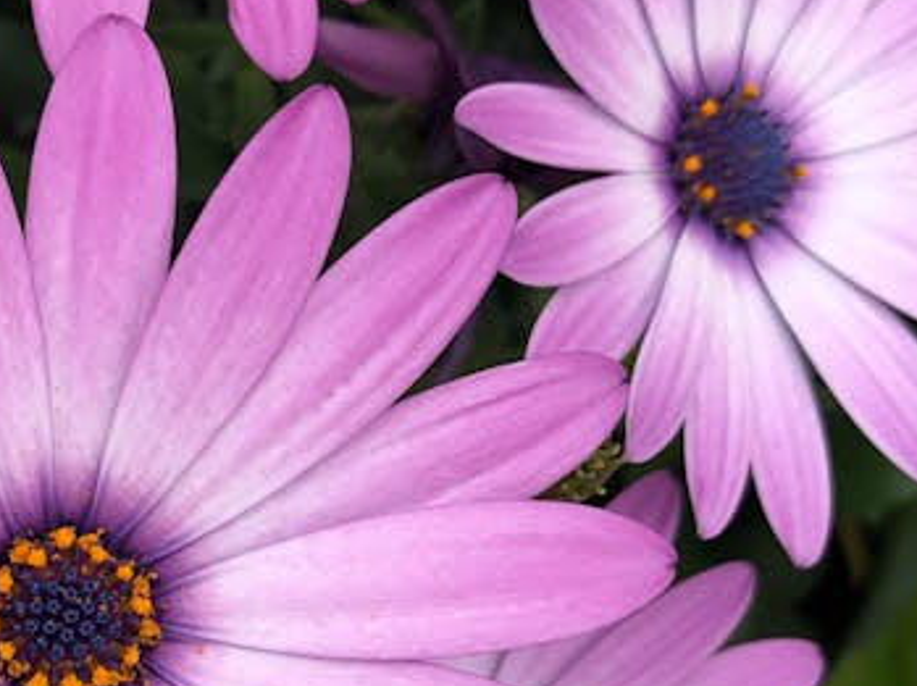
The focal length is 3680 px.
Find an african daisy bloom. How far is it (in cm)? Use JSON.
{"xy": [69, 626], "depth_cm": 21.2}
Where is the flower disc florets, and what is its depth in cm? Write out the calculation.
Position in the image: (67, 618)
Edge pixels: (3, 550), (127, 684)
Apparent size = sqrt((127 - 3)^2 + (684 - 550)^2) = 183 px
Real size ≈ 1.1 cm
Distance from the camera = focal length * real size / apparent size = 3680 * 1.1 / 183 = 22.1 cm
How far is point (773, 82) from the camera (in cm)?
26.2
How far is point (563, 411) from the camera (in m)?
0.204
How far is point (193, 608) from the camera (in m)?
0.216
